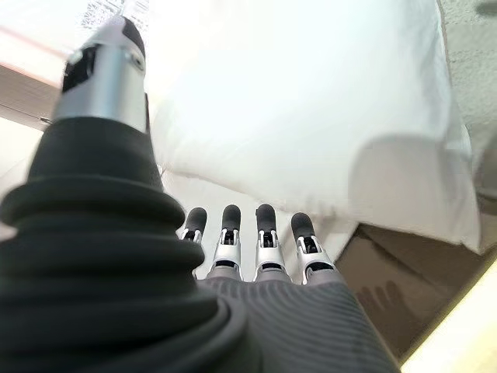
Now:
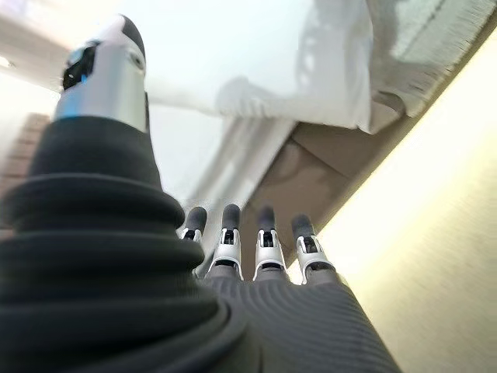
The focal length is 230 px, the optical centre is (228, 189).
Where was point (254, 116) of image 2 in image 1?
[318, 213]
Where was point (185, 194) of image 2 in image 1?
hidden
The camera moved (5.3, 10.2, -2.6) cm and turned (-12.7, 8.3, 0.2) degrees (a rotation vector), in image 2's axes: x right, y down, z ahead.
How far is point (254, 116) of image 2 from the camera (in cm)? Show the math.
In image 1: (318, 213)
Lens distortion: small
Corrected for the turn = (318, 213) rotated by (12.7, -8.3, -0.2) degrees = (281, 162)
Parallax in y = 162 − 116 = 46 px
Pixels from centre = 162 − 189 = -27 px
Depth = (focal length × move down − pixels from centre × move ahead) ÷ parallax = (230 × 10.2 − (-27) × (-2.6)) ÷ 46 = (2346 − 70.2) ÷ 46 = 2275.8 ÷ 46 = 49.5 cm
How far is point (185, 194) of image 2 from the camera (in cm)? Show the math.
In image 1: hidden, so can't triangulate
Depth ≈ 58.0 cm
